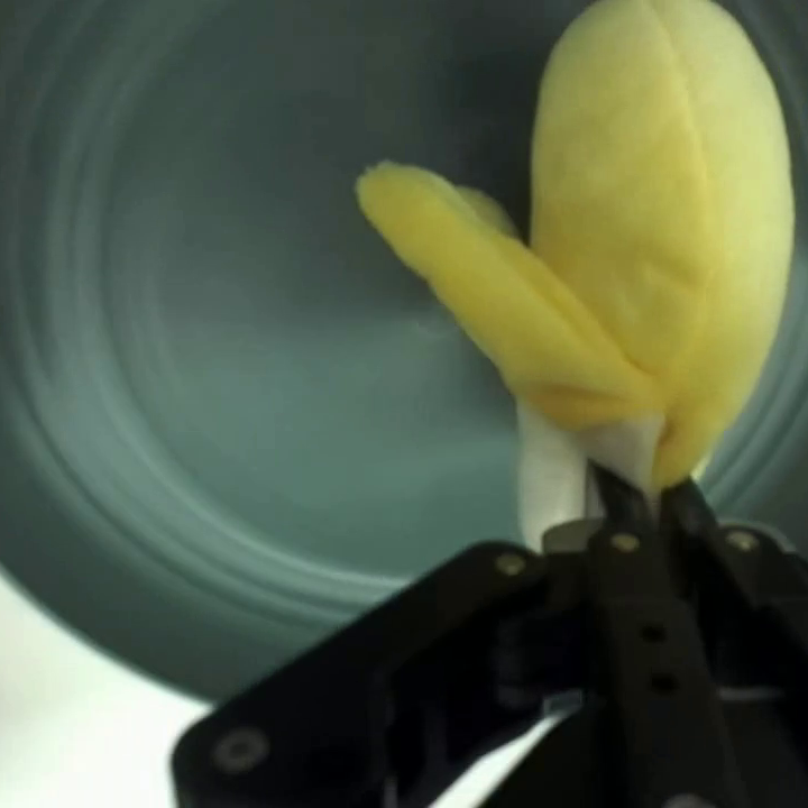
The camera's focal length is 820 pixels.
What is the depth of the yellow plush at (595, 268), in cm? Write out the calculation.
Real size ≈ 6.3 cm
Edges: (487, 355), (783, 119)
Size in the image = √((783 − 487)² + (355 − 119)²) = 379 px
Depth = focal length × real size ÷ size in the image = 820 × 6.3 ÷ 379 = 13.6 cm
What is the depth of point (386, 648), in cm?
10.2
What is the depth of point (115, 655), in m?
0.216
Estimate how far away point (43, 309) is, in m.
0.196
